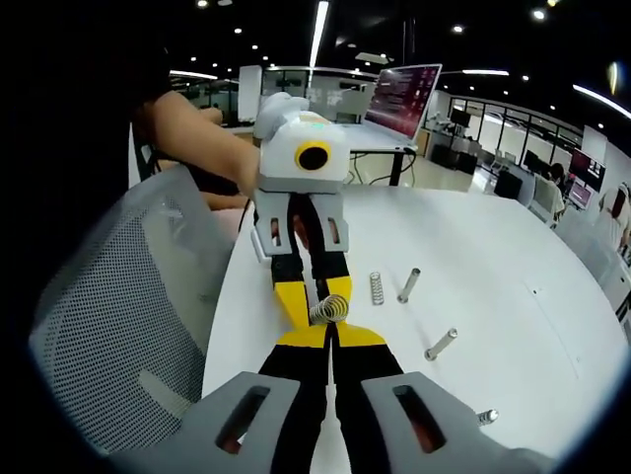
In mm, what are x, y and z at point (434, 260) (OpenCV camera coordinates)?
(203, 50, 346)

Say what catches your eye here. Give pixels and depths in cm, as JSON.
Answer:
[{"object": "loose spring", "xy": [377, 287], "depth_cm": 28.0}]

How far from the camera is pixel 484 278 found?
302 mm

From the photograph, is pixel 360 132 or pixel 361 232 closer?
pixel 361 232

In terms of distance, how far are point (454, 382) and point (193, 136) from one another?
0.465m

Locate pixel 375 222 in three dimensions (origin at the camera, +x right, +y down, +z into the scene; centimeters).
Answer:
(11.0, -2.2, 43.9)

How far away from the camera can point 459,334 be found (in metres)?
0.217

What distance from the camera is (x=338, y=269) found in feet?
0.572

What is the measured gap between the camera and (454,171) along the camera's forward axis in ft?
13.214

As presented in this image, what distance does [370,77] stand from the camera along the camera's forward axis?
14.593 ft

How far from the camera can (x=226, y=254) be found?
0.330m

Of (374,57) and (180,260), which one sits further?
(374,57)

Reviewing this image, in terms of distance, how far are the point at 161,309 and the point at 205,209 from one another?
0.180 m

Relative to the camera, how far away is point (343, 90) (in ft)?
15.077

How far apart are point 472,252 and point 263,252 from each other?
16.74 inches

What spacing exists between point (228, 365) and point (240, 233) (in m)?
0.254

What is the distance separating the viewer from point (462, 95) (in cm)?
411.2
